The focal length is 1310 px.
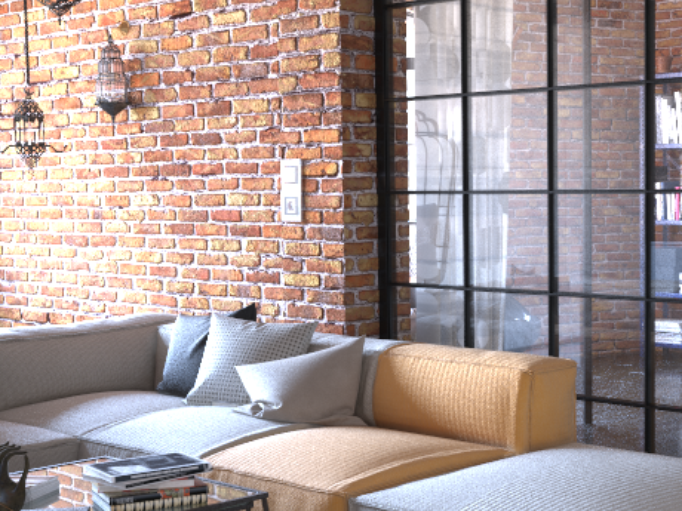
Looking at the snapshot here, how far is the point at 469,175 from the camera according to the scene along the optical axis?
507 centimetres

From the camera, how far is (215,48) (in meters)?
5.87

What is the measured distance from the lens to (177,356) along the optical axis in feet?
17.3

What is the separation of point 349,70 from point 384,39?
0.20 m

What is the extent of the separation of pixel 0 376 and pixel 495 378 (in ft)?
6.69

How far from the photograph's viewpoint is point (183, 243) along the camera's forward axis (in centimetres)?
610

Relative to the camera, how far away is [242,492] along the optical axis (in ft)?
11.6

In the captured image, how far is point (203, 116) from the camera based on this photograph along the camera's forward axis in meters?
5.95

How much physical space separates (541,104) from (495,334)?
2.94 feet

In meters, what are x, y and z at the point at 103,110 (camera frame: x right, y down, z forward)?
(-1.13, -0.70, 6.53)

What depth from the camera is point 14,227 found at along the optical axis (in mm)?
7194

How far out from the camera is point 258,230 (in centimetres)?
570

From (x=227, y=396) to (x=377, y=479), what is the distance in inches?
47.1

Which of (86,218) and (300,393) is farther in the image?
(86,218)

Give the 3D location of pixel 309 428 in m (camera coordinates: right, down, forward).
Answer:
(-0.11, 0.59, 4.48)

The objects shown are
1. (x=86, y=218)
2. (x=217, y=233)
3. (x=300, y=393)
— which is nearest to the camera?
(x=300, y=393)

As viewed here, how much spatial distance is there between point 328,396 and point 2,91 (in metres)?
3.41

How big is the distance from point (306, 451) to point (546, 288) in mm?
1228

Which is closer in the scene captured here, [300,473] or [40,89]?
[300,473]

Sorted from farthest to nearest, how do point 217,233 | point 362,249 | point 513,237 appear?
point 217,233 > point 362,249 > point 513,237

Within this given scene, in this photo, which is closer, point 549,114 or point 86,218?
point 549,114

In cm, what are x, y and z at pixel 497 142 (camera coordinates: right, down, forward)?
(59, -43, 495)

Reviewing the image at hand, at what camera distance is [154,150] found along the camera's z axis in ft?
20.5
